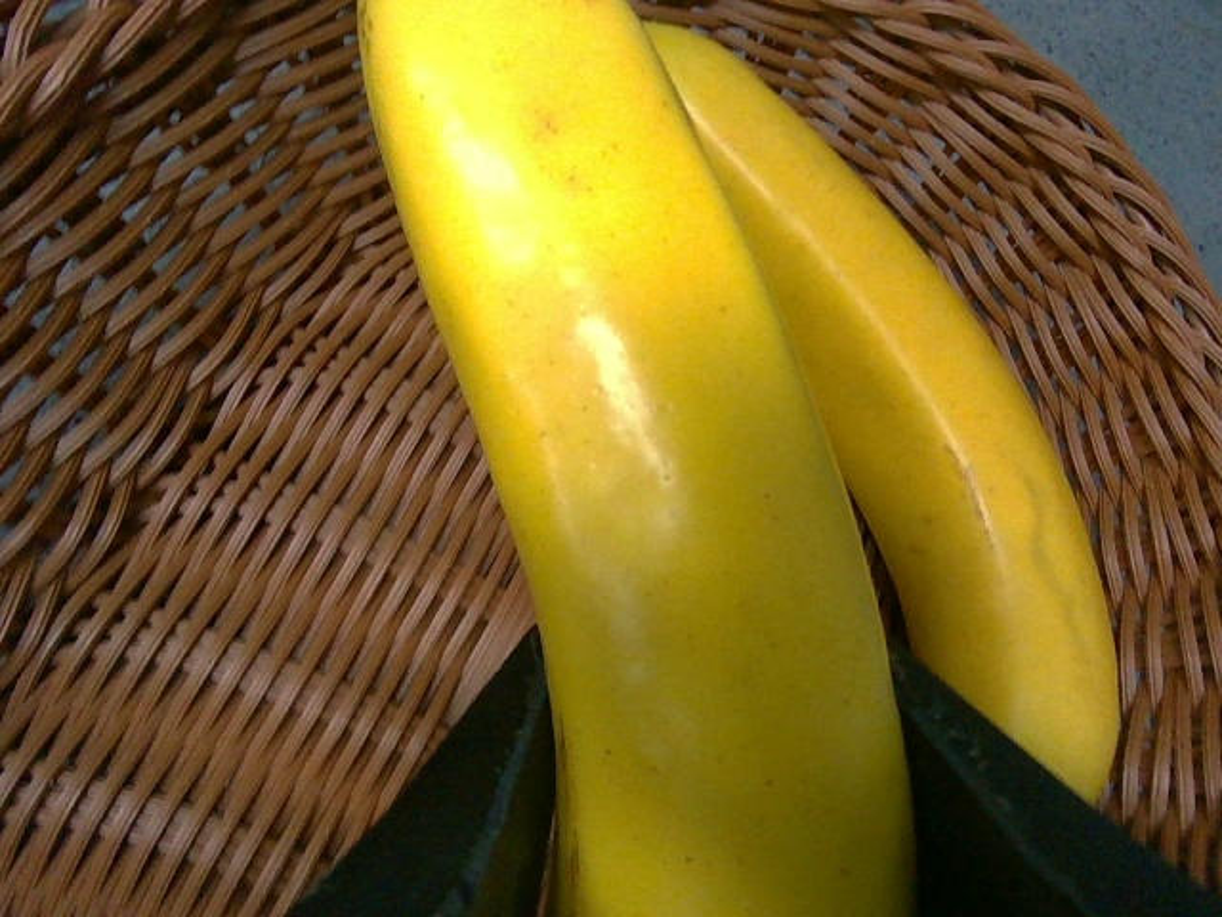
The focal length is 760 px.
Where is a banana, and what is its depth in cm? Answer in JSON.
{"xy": [673, 491], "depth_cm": 6.9}
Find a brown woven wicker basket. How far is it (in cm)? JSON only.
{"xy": [260, 581], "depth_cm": 15.9}
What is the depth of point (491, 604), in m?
0.17
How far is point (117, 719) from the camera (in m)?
0.15
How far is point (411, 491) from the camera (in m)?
0.17
